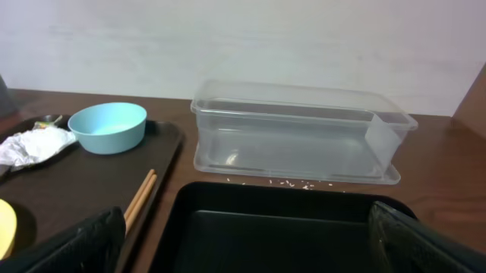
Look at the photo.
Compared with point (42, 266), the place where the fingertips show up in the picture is higher.
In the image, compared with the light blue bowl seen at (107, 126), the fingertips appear lower.
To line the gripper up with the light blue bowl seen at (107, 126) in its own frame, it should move 0.24 m left and 0.10 m down.
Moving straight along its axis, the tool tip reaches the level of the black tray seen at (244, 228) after 0.15 m.
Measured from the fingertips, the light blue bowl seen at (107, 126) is 0.42 m away.
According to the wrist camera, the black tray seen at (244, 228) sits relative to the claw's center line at 0.15 m down.
